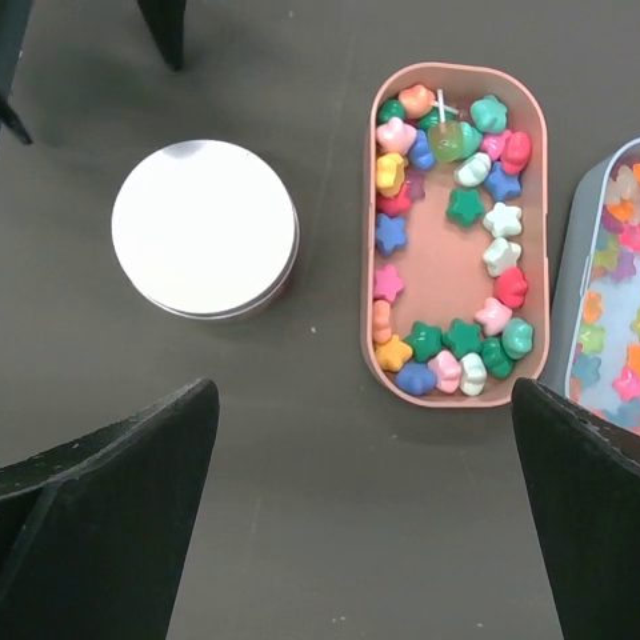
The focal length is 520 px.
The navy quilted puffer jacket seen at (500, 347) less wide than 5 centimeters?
No navy quilted puffer jacket in view.
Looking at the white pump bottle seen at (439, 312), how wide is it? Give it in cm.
No white pump bottle in this image.
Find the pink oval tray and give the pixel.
(458, 398)
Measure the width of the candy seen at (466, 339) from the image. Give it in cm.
2.2
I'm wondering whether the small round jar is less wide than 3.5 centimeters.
No.
